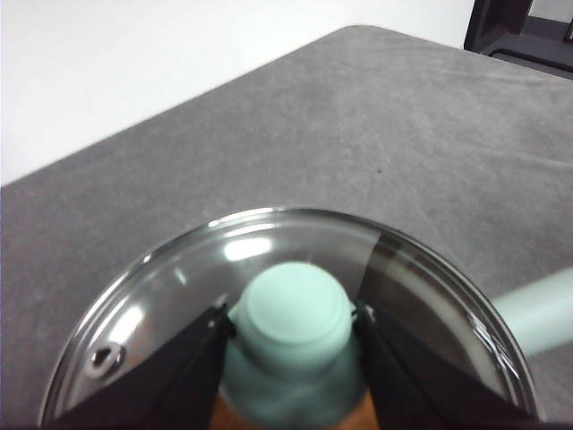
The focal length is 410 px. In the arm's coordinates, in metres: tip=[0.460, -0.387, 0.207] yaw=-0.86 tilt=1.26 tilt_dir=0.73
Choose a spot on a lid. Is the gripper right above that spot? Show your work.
Lid: at (382, 268)
Where the gripper would land: (293, 297)
Error right in the picture ≈ 0.040 m
Error up in the picture ≈ 0.050 m
Picture right, in the arm's axes = (cos(yaw), sin(yaw)) = (cos(-0.86), sin(-0.86)) = (0.652, -0.758)
Picture up, in the arm's axes = (-sin(yaw), cos(yaw)) = (0.758, 0.652)
Move = error right · picture right + error up · picture up = 0.040 · (0.652, -0.758) + 0.050 · (0.758, 0.652) = (0.064, 0.002) m
New position = tip + move = (0.460, -0.387) + (0.064, 0.002) = (0.524, -0.385) m
Distance to move = √(0.064² + 0.002²) = 0.064 m
Lined up (within 0.02 m)? 0.064 ≥ 0.02, so no
